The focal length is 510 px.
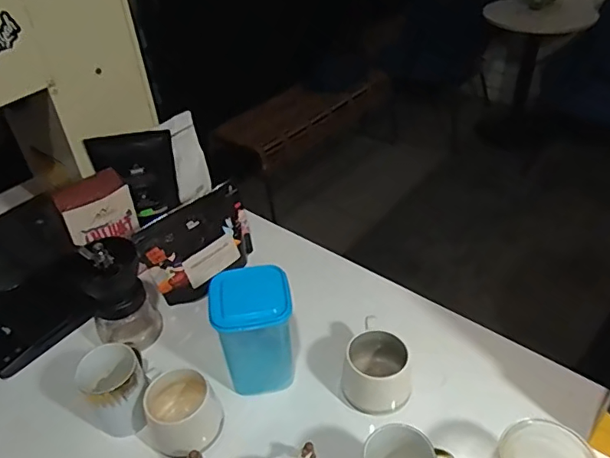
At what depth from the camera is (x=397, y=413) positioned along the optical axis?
0.649 m

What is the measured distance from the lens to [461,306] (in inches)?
82.86

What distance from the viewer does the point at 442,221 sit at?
2191 mm

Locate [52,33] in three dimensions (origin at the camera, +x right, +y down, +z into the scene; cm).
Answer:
(-36.7, -28.4, 74.2)

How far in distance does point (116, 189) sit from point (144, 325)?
0.221 metres

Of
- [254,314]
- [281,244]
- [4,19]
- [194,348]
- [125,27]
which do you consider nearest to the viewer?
[254,314]

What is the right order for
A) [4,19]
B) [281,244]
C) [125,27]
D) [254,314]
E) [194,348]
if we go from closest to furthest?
[254,314] → [4,19] → [125,27] → [194,348] → [281,244]

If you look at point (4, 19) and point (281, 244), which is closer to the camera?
point (4, 19)

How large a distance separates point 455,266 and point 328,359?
5.043 ft

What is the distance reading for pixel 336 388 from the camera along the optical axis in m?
0.689

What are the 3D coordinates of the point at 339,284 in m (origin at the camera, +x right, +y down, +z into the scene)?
(0.054, 0.088, 0.814)

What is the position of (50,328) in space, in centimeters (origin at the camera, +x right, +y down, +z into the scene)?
(-37.7, 14.8, 75.8)

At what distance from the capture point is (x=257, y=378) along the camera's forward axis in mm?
685

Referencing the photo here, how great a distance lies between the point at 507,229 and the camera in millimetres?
2050

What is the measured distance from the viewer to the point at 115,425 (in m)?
0.639

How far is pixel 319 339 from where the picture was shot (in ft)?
2.452

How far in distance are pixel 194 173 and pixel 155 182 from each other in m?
0.093

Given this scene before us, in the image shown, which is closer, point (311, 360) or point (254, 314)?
point (254, 314)

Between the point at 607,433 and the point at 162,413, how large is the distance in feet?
1.773

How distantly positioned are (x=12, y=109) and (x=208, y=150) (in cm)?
164.0

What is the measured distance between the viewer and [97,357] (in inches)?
24.96

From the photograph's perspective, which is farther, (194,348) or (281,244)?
(281,244)

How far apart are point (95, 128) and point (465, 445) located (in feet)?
2.528
